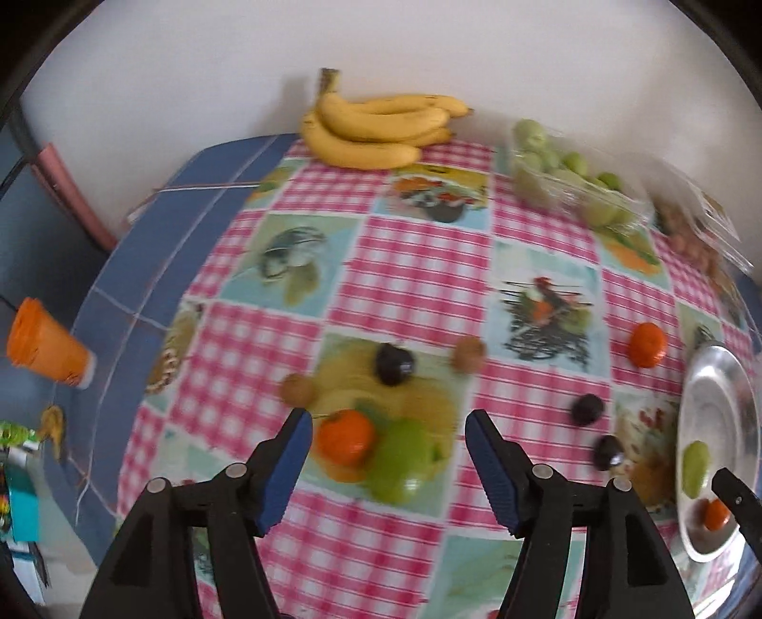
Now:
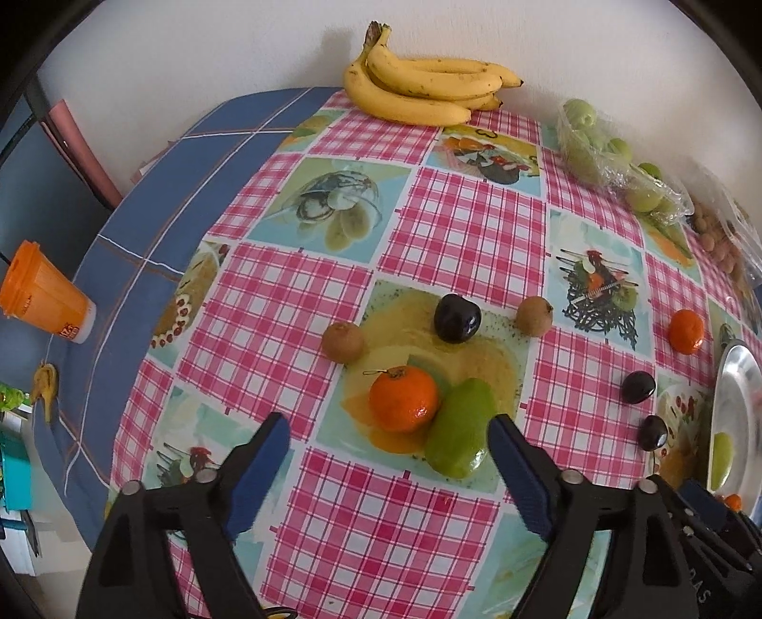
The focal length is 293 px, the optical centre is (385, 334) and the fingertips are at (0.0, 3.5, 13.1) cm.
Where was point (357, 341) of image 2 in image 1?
[308, 388]
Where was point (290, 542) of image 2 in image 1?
[267, 558]
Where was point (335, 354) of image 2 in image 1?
[291, 400]
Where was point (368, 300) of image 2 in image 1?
[319, 351]
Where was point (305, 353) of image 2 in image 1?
[268, 399]
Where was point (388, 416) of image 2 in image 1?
[334, 452]
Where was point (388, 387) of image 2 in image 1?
[331, 428]
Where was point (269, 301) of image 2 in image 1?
[239, 354]
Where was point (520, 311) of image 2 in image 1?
[458, 350]
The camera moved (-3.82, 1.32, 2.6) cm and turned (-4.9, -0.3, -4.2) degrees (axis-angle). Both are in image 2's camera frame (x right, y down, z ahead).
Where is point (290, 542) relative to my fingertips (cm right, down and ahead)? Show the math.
Match in image 1: (267, 558)
Lens distortion: too large to triangulate
Depth ≈ 13.9 cm
Right of the camera ≈ -5.8 cm
Down from the camera ≈ 12.6 cm
From the fingertips = (right, down, depth) - fingertips = (-5.8, 12.6, 13.9) - (0.0, 3.5, 13.1) = (-5.8, 9.1, 0.8) cm
If I closed now, would that point be between the fingertips? no
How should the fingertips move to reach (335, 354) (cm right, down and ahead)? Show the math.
Match in image 1: (291, 400)
Lens distortion: too large to triangulate
Depth ≈ 16.6 cm
Right of the camera = (x - centre x) * depth / focal length = (335 - 385) * 16.6 / 293 = -2.8 cm
Down from the camera = (y - centre y) * depth / focal length = (354 - 334) * 16.6 / 293 = 1.1 cm
From the fingertips = (right, down, depth) - fingertips = (-2.8, 1.1, 16.6) - (0.0, 3.5, 13.1) = (-2.8, -2.4, 3.5) cm
If I closed now, would that point be between the fingertips? no
